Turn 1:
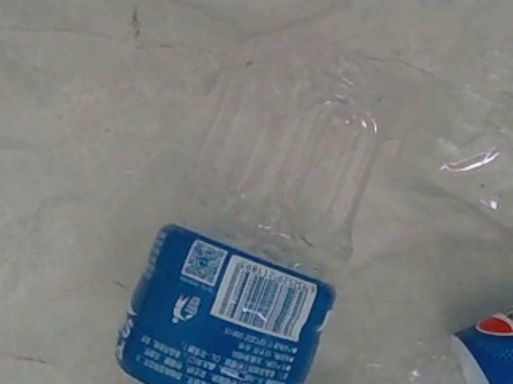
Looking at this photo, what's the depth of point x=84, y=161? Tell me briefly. 26.1 centimetres or so.
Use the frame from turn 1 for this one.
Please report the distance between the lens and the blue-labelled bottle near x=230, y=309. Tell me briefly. 18.8 centimetres or so.
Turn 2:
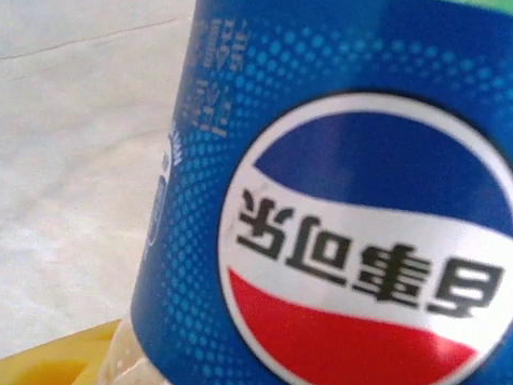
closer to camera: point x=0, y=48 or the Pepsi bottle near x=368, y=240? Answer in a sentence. It looks like the Pepsi bottle near x=368, y=240 is nearer.
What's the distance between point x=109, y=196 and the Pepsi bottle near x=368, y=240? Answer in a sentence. The distance is about 15.1 centimetres.
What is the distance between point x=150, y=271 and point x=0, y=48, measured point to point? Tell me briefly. Around 15.1 centimetres, point to point.
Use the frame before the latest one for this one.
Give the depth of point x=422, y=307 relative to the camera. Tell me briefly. Close to 24.6 centimetres.
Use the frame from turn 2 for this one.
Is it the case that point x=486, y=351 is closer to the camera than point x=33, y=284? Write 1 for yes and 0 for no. 1
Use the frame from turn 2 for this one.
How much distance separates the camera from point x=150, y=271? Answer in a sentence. That's 6.5 centimetres.
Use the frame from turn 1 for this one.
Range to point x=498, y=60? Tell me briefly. Roughly 23.5 centimetres from the viewpoint.
